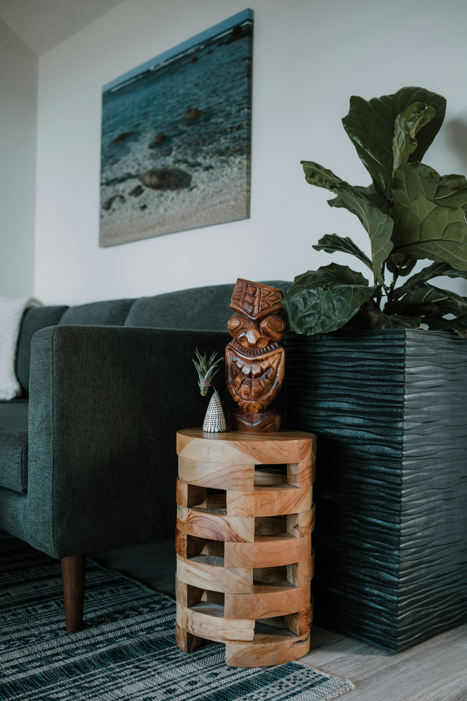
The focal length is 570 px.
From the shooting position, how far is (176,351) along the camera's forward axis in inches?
58.6

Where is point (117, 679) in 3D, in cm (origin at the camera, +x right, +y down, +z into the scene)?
(-23, 65, 112)

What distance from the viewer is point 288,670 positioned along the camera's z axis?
117 centimetres

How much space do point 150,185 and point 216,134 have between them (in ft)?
1.59

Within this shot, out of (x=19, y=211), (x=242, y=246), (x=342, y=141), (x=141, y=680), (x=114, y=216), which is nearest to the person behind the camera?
(x=141, y=680)

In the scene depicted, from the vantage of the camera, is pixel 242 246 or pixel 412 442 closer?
pixel 412 442

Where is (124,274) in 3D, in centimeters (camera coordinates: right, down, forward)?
(-56, -39, 294)

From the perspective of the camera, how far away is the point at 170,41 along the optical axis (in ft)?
8.65

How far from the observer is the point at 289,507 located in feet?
3.97

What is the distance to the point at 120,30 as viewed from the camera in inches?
117

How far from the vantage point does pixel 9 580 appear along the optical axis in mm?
1623

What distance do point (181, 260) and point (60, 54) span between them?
72.2 inches

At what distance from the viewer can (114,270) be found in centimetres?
301

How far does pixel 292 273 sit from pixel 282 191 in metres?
0.31

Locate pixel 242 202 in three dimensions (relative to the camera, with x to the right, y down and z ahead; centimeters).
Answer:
(3, -58, 226)

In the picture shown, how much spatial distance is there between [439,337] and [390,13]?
44.3 inches

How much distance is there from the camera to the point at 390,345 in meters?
1.27

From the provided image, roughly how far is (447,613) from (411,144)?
112 cm

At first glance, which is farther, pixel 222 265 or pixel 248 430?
pixel 222 265

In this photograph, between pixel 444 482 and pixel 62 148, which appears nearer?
pixel 444 482

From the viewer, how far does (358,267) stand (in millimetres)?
1851

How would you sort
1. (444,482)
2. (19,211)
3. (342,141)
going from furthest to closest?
(19,211) > (342,141) > (444,482)

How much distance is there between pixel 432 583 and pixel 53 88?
3.45 meters
